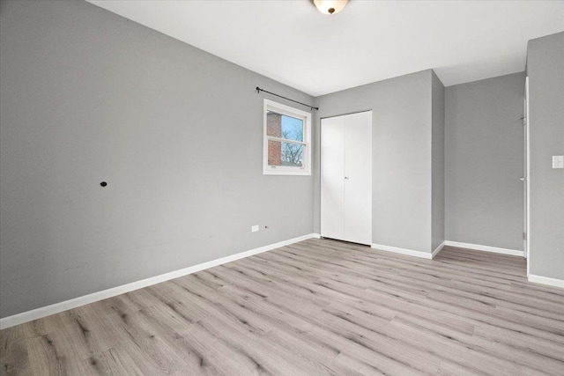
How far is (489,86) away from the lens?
3.94 meters

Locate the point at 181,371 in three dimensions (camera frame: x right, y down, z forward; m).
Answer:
(-0.57, 1.05, 1.47)

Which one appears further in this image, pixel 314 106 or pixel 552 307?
pixel 314 106

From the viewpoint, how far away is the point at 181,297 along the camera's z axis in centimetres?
241

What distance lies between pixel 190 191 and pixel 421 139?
128 inches

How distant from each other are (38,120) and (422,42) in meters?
3.78

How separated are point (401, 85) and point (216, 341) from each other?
4.02 metres

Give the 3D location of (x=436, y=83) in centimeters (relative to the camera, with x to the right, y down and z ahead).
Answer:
(233, -158, 386)

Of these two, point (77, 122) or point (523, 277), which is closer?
point (77, 122)

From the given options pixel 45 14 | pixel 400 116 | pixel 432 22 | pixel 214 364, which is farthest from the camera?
pixel 400 116

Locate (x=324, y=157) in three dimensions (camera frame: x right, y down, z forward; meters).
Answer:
(0.80, -0.58, 4.82)

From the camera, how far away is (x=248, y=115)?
3656mm

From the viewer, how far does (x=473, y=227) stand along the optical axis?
162 inches

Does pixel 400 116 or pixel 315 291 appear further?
pixel 400 116

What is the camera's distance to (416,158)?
3748 mm

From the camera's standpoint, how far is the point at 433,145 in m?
3.70

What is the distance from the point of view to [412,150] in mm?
3779

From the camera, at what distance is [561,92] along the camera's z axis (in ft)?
8.60

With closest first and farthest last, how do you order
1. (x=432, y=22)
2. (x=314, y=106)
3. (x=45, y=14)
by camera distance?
(x=45, y=14) < (x=432, y=22) < (x=314, y=106)

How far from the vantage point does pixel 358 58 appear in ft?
10.8

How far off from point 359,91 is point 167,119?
3107 millimetres

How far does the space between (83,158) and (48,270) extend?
3.11 feet

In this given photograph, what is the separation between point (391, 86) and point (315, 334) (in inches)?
144
